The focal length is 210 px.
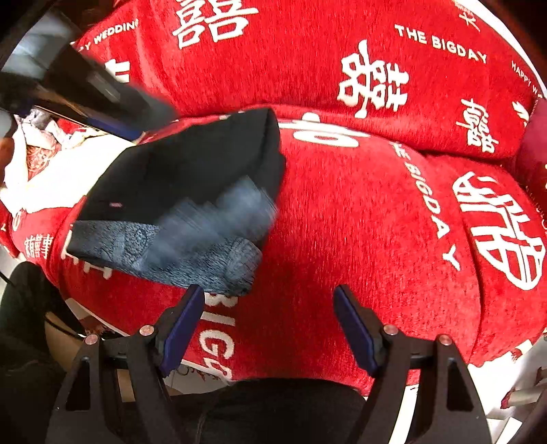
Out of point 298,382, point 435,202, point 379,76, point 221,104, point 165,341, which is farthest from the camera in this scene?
point 221,104

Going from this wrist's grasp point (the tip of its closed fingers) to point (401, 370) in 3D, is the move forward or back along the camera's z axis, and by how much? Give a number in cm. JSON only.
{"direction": "back", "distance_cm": 7.9}

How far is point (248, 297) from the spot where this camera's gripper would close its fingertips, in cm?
8.3

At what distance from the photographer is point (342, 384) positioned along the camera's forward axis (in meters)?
0.17

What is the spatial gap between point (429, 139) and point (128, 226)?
1.876 feet

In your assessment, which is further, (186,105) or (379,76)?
(186,105)

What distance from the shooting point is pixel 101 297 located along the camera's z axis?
23.1 centimetres

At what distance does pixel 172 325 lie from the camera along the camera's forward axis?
76 mm

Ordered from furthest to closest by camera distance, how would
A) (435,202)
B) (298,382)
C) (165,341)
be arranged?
1. (435,202)
2. (298,382)
3. (165,341)

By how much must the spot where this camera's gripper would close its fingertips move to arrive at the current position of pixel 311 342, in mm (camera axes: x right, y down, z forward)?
(39, 67, 51)

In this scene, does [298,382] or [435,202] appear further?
[435,202]

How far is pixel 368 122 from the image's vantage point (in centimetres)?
38.5

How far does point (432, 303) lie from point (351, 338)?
17.3cm

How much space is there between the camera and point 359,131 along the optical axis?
0.39m

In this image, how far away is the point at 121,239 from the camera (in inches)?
6.89

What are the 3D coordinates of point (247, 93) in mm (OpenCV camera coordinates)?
(-54, -350, 441)

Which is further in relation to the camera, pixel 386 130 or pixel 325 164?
pixel 386 130

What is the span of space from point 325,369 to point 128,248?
0.743 ft

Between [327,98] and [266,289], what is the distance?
0.46m

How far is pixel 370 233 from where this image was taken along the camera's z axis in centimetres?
22.4

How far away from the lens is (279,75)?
394 millimetres

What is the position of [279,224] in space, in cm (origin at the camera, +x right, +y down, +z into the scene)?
(1.1, -1.1, 24.0)

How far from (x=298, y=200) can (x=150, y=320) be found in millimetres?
237

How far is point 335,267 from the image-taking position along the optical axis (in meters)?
0.21

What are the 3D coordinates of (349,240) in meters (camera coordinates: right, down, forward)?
(0.088, 0.007, 0.222)

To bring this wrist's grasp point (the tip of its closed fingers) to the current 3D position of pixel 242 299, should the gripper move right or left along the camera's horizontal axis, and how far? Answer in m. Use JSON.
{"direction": "left", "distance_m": 0.028}

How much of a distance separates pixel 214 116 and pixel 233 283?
516 mm
